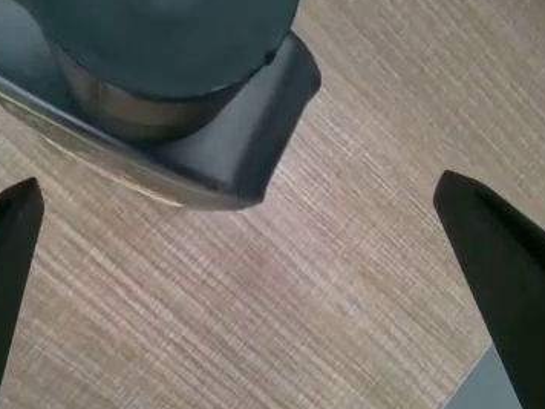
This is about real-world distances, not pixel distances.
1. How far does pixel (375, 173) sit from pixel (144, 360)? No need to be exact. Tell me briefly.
Roughly 13 centimetres.
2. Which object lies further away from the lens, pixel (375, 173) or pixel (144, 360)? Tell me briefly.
Pixel (375, 173), it's more distant.
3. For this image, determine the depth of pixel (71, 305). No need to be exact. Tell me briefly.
That's 18 centimetres.
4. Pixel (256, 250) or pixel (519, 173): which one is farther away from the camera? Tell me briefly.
I'd go with pixel (519, 173).
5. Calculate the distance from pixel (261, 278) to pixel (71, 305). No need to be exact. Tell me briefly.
My estimate is 8 centimetres.
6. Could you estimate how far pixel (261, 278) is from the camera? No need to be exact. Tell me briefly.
The camera is 21 centimetres from pixel (261, 278).
